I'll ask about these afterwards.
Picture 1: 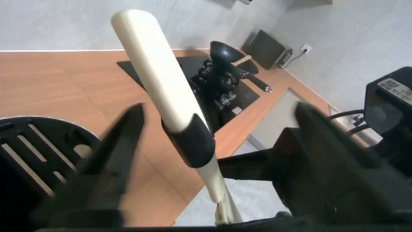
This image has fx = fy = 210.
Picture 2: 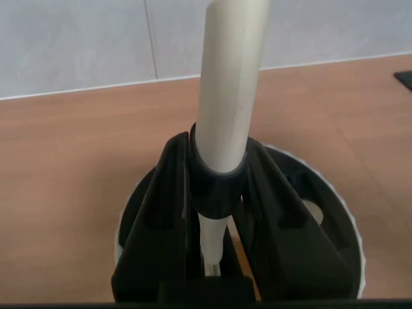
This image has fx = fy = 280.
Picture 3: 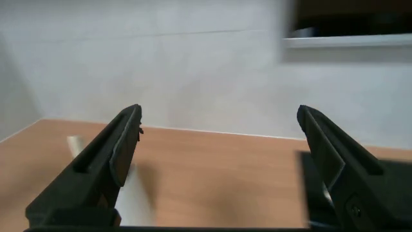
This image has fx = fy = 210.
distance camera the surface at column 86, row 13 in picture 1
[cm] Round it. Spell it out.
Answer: sixty-two centimetres
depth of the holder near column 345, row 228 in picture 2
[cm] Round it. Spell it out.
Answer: sixteen centimetres
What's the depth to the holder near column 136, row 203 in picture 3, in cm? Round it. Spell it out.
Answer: forty-six centimetres
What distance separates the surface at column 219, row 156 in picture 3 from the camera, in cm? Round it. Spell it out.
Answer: seventy-four centimetres
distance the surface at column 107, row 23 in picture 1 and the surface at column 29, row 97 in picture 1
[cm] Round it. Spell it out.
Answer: thirty-seven centimetres
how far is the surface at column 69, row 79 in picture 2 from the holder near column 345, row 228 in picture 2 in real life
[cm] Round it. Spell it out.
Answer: fifty-seven centimetres
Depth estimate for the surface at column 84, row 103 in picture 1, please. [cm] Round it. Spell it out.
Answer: fifty-two centimetres
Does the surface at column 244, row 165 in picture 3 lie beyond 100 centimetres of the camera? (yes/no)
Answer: no
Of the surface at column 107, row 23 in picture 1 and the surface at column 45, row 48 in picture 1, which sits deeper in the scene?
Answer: the surface at column 107, row 23 in picture 1
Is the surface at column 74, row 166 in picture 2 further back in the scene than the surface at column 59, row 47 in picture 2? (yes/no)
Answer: no
